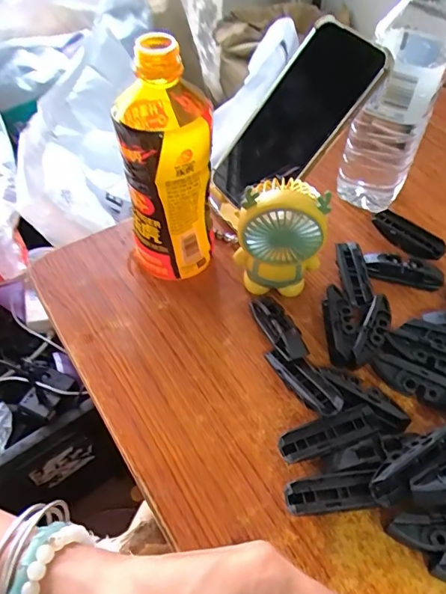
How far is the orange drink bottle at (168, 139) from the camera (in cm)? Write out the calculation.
Opposite edges: (162, 32), (162, 279)
Actual span ≈ 19.7 cm
Span in pixels = 279 - 32 = 247 px
Focal length ≈ 470 px
Depth = focal length · actual span / span in pixels = 470 · 19.7 / 247 = 37.5 cm
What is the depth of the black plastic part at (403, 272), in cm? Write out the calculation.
Opposite edges: (364, 260), (444, 279)
Actual span ≈ 7.3 cm
Span in pixels = √((444 - 364)² + (279 - 260)²) = 82 px
Depth = focal length · actual span / span in pixels = 470 · 7.3 / 82 = 41.8 cm
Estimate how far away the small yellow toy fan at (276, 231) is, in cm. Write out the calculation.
Opposite edges: (283, 178), (283, 296)
Actual span ≈ 9.5 cm
Span in pixels = 296 - 178 = 118 px
Depth = focal length · actual span / span in pixels = 470 · 9.5 / 118 = 37.8 cm
